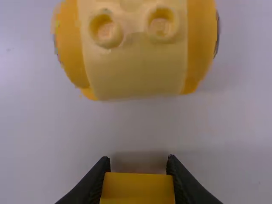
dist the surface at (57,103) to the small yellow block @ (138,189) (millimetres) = 62
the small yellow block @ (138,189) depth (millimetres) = 73
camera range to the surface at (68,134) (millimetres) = 96
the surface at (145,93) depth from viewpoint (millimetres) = 62
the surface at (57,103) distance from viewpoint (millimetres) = 93
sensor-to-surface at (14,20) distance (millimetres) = 85
